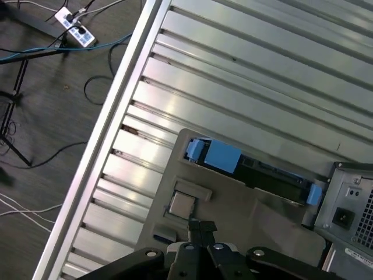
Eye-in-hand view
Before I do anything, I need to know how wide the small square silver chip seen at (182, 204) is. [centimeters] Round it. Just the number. 3
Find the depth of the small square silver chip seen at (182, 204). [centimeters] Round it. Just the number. 33
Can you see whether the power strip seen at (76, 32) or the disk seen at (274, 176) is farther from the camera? power strip
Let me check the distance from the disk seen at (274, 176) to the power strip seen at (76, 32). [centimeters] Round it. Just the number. 132
